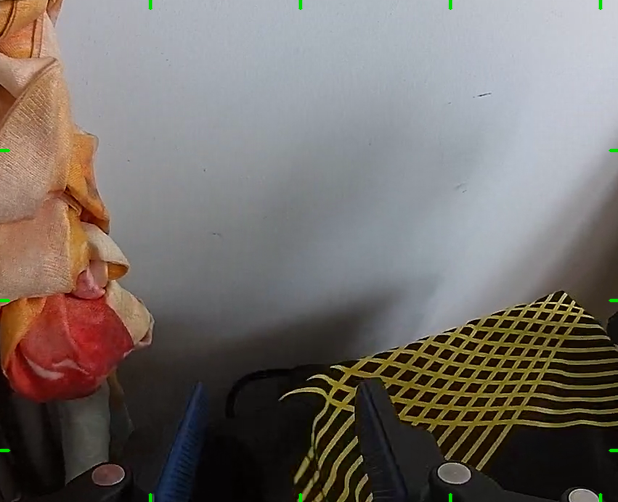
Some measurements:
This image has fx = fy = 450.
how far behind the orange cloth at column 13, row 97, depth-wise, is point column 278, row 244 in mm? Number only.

135

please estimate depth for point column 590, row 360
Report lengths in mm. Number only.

202

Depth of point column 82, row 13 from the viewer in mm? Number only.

112

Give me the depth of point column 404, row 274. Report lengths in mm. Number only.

260

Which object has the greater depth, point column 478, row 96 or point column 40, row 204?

point column 478, row 96

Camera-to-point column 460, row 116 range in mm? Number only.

209

